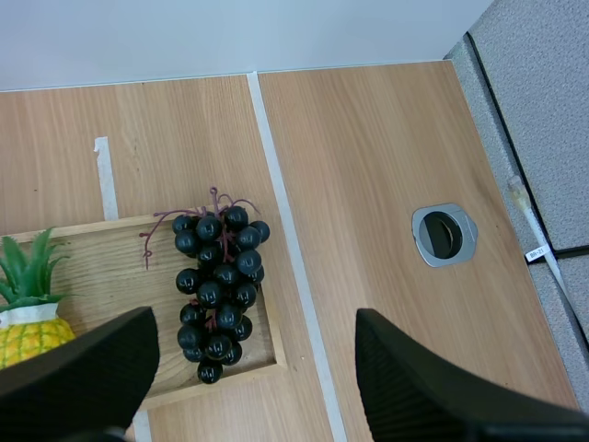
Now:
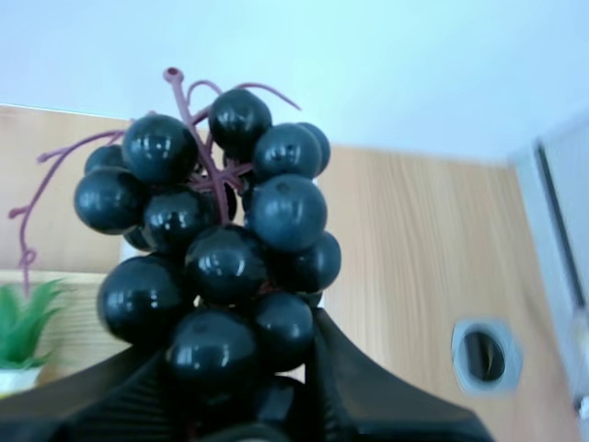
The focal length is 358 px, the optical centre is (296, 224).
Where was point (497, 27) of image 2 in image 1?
out of view
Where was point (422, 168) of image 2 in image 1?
[363, 78]
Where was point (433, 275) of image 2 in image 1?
[387, 173]
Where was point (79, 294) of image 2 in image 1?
[74, 245]
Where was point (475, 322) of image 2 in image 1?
[431, 208]
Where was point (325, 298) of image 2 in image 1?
[292, 210]
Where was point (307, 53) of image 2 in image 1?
out of view
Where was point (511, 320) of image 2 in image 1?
[463, 199]
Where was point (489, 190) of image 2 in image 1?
[428, 86]
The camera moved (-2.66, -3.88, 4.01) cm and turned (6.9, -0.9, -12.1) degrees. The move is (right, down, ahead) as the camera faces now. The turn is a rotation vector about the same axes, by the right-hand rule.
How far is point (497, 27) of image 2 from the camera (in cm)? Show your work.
In image 1: out of view, so can't triangulate
Depth ≈ 24.7 cm
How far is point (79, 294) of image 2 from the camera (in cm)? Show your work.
In image 1: (74, 245)
Lens distortion: small
Corrected for the turn = (74, 245) rotated by (-6.9, 0.9, 12.1) degrees = (76, 241)
Shift in y = 241 − 294 = -53 px
Pixels from centre = 241 − 224 = 17 px
Depth = (focal length × move down − pixels from centre × move ahead) / shift = (358 × (-3.88) − 17 × 4.01) / (-53) = (-1389.04 − 68.17) / (-53) = -1457.21 / (-53) = 27.5 cm
